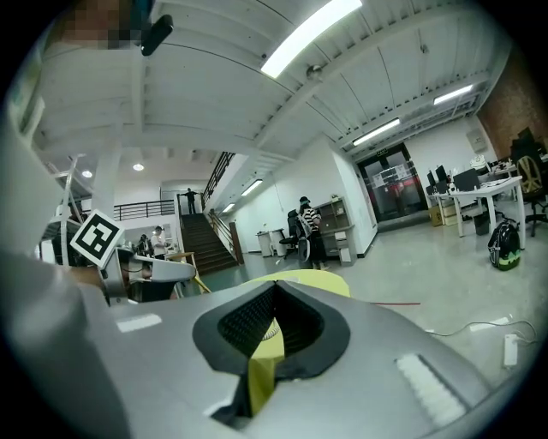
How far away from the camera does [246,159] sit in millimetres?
2509

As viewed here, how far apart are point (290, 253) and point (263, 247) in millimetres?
1075

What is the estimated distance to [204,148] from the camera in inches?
72.46

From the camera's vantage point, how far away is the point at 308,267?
2492 millimetres

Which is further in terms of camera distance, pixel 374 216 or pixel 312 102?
pixel 374 216

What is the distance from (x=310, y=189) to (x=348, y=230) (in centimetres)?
123.5

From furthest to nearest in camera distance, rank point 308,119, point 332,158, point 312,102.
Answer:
1. point 332,158
2. point 308,119
3. point 312,102

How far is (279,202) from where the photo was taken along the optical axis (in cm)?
370.0

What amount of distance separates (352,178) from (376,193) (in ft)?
4.739

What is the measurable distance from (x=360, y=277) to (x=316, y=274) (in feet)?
4.842

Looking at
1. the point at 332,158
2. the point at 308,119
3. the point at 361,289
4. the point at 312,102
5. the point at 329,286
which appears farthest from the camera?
the point at 332,158

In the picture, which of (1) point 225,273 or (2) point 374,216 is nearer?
(1) point 225,273

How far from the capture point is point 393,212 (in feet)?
10.020

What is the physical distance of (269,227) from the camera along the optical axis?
13.486 ft

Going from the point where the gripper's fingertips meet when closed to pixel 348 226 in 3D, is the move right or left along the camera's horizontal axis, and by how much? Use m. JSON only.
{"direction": "right", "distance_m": 1.335}

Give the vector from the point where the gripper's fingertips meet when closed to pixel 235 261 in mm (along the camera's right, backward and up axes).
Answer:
(-1097, -3202, -1135)

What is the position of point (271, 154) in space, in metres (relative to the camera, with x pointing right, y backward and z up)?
(-0.103, -2.603, 1.338)

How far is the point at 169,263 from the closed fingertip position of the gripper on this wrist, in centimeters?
14.4

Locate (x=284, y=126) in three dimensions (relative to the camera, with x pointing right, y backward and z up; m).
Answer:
(0.164, -2.100, 1.679)

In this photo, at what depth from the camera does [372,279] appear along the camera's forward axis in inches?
52.17

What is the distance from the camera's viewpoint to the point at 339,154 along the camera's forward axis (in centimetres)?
267.4

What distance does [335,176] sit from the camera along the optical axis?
2399 mm

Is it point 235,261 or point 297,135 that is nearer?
point 297,135

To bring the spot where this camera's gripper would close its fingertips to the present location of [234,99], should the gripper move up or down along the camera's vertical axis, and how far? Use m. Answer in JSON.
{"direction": "up", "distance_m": 1.637}

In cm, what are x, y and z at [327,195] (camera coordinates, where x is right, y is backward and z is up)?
(107.7, -256.2, 44.4)

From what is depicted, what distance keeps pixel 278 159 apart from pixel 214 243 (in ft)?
10.202

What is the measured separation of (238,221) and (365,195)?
4.808 meters
